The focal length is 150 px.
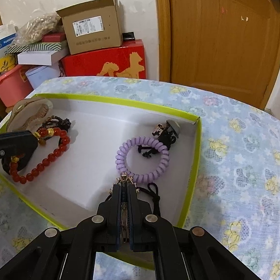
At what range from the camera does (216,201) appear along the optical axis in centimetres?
12.6

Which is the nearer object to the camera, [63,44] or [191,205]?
[191,205]

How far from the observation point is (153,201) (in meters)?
0.125

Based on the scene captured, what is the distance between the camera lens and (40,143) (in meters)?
0.176

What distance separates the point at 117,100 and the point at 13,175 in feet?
0.506

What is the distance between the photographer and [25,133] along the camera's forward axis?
0.385ft

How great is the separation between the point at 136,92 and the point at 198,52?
691 mm

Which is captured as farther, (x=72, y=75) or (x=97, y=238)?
(x=72, y=75)

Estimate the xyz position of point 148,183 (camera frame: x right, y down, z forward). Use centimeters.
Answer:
(0.8, 4.1, 13.7)

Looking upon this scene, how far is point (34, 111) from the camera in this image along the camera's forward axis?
0.192 metres

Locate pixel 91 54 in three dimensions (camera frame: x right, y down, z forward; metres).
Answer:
(-0.211, -0.400, 0.588)

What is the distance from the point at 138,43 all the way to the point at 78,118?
605mm

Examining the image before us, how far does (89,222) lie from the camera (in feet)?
0.218

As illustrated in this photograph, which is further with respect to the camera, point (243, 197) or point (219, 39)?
point (219, 39)

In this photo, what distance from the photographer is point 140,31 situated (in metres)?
0.651

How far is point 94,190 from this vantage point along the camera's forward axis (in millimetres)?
137

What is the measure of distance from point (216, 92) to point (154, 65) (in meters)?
0.446

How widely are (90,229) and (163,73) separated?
35.87 inches

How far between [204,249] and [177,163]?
107 millimetres

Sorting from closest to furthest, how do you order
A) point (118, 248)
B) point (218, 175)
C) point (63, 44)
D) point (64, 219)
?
1. point (118, 248)
2. point (64, 219)
3. point (218, 175)
4. point (63, 44)

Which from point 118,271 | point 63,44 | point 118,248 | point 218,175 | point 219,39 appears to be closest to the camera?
point 118,248

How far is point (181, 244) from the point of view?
0.061 m

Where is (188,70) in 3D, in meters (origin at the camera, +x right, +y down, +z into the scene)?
(0.292, -0.410, 0.783)
